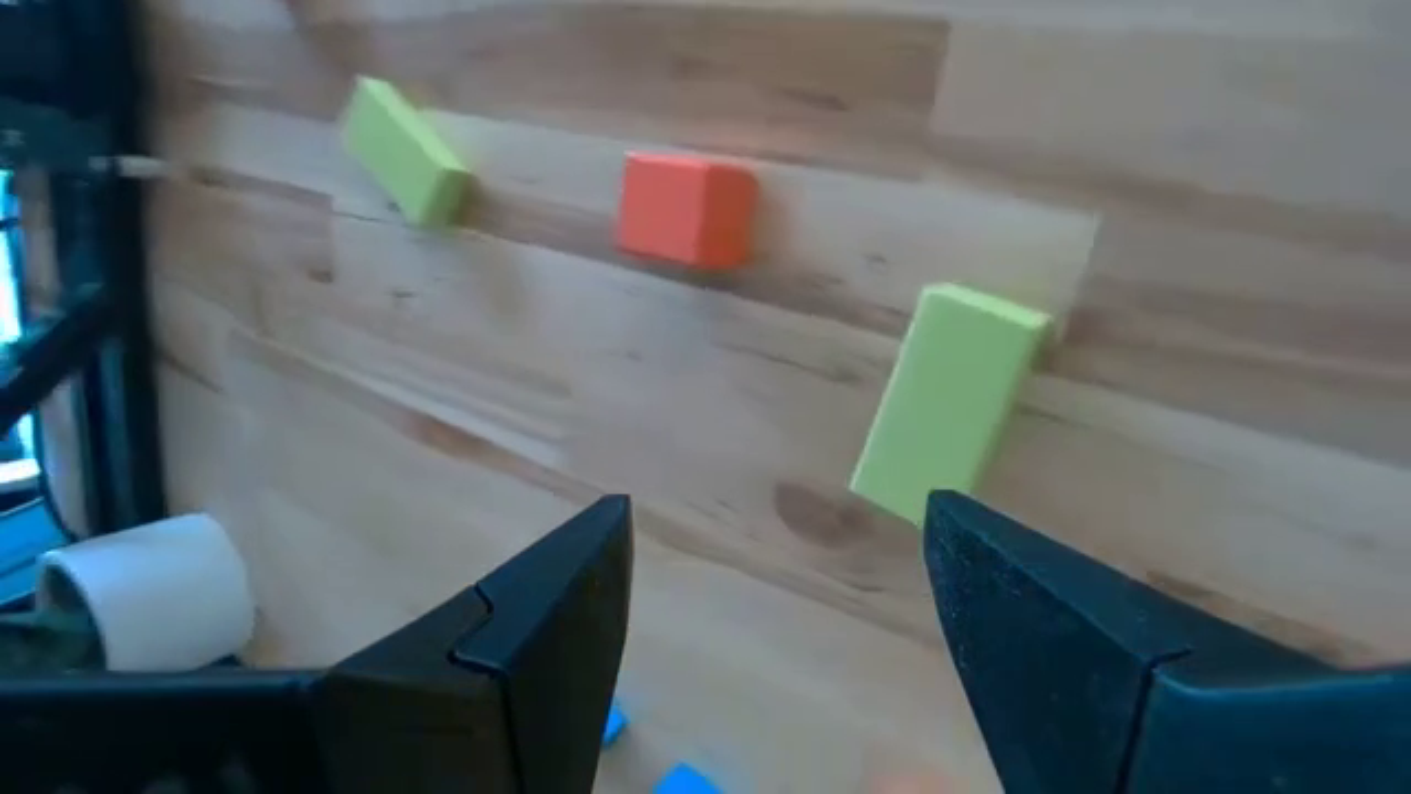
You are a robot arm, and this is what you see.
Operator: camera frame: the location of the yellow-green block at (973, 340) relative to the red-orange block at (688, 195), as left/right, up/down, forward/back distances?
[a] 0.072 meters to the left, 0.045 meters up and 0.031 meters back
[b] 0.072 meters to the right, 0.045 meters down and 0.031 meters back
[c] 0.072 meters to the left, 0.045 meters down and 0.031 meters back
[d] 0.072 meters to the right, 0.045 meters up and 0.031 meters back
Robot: [b]
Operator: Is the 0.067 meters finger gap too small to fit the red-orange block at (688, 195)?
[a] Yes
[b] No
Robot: [b]
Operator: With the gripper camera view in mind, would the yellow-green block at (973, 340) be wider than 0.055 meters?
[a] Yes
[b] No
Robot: [b]
